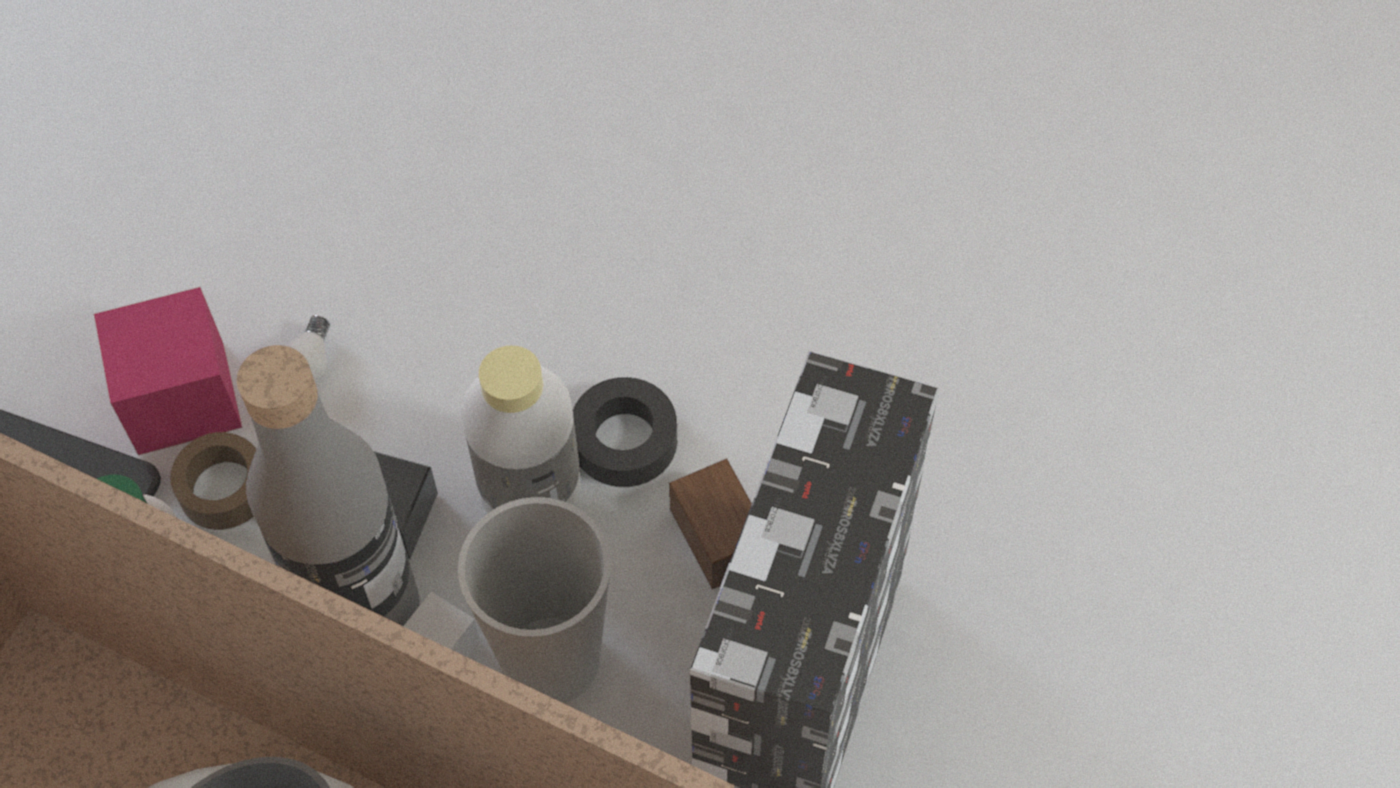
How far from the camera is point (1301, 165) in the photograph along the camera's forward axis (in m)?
1.139

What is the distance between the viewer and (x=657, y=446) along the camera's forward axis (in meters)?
1.027

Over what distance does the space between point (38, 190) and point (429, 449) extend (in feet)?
0.957

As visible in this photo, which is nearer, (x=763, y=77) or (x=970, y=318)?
(x=970, y=318)

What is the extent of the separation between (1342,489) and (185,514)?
1.987ft

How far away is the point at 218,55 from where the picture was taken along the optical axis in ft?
3.884

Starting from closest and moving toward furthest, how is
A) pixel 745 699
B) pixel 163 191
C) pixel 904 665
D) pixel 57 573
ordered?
pixel 745 699 < pixel 57 573 < pixel 904 665 < pixel 163 191

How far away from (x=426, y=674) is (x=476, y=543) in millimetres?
146

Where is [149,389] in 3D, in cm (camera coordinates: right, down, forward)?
(-28.0, -0.2, 100.3)

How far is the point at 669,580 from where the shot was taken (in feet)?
3.313

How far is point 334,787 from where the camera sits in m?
0.882

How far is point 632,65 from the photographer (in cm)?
117.8

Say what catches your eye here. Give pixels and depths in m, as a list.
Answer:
- block [167, 370]: 1.008 m

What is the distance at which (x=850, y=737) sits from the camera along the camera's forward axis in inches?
38.08

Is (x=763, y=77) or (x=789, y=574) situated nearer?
(x=789, y=574)

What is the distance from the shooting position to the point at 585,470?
1.039 meters

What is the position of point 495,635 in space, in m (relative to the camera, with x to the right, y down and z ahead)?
(-0.092, 0.109, 0.890)

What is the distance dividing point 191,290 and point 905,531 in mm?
399
